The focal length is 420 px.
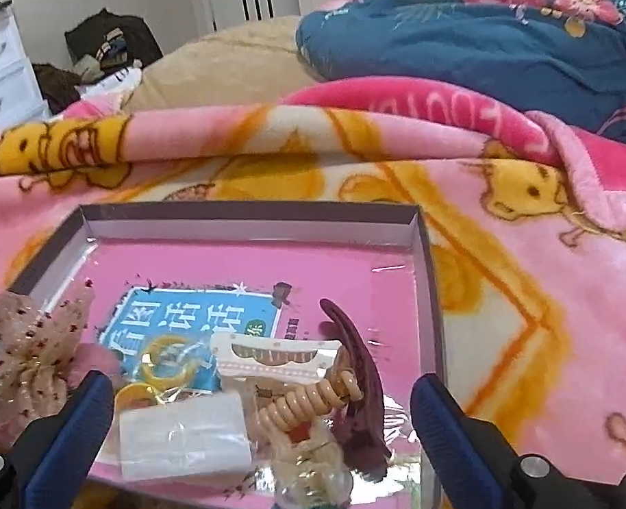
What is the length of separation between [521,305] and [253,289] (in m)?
0.20

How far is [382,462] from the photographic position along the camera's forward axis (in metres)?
0.20

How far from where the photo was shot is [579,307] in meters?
0.26

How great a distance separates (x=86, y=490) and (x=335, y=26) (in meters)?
0.72

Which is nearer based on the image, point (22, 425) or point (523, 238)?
point (22, 425)

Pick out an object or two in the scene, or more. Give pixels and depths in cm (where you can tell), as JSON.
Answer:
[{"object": "grey-rimmed tray", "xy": [422, 257], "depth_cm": 29.2}, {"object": "blue floral duvet", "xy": [573, 22], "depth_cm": 37.5}, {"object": "white comb", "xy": [272, 357], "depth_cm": 22.5}, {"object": "coiled tie", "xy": [306, 400]}, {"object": "maroon clip", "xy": [371, 397], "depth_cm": 20.1}]

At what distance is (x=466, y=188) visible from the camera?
1.233 feet

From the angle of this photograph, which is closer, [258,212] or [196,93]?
[258,212]

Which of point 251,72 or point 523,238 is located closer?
point 523,238

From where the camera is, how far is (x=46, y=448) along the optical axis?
70mm

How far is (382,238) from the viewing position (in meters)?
0.33

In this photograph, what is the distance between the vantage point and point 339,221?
12.96 inches

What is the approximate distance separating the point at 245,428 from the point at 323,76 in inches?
25.52

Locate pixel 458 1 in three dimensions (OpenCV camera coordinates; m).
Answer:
(0.205, -0.336, 0.467)

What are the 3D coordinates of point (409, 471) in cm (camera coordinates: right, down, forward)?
(5.3, 11.1, 19.4)

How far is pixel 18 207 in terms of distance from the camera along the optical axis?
40.2cm

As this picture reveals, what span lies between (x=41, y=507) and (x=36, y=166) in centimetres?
48.8

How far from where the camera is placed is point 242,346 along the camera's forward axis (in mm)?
231
